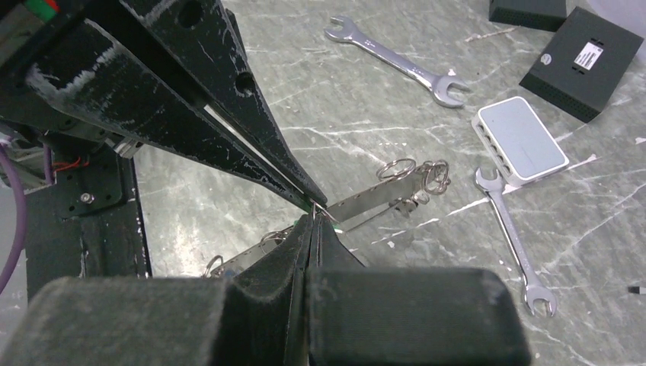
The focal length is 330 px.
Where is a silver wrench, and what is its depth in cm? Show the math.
Pixel: (348, 34)
Edge pixels: (336, 30), (447, 90)
Span in the image = √((447 - 336)² + (90 - 30)²) = 126 px
True span ≈ 18.0 cm
Distance = focal length · true span / span in the image = 330 · 18.0 / 126 = 47.1 cm
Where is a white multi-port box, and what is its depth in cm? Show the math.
Pixel: (523, 148)
Edge pixels: (492, 104), (541, 176)
Span in the image = √((541 - 492)² + (176 - 104)²) = 87 px
True span ≈ 10.4 cm
Distance = focal length · true span / span in the image = 330 · 10.4 / 87 = 39.4 cm
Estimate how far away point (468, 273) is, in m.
0.034
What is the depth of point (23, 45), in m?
0.075
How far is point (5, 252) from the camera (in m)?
0.354
